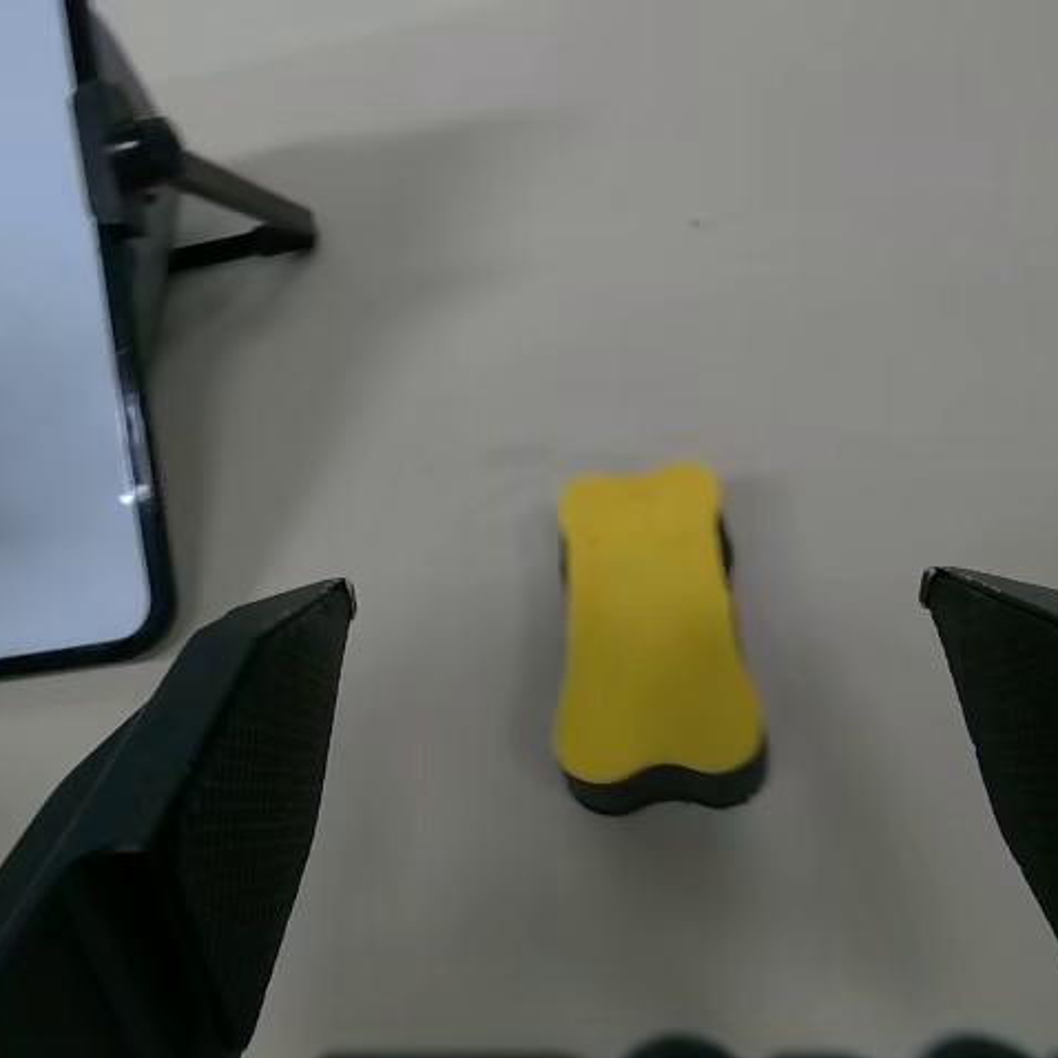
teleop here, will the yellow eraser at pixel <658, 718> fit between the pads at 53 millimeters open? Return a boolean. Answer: true
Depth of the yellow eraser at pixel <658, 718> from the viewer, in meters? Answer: 0.16 meters
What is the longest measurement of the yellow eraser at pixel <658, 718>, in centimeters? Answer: 7 centimeters
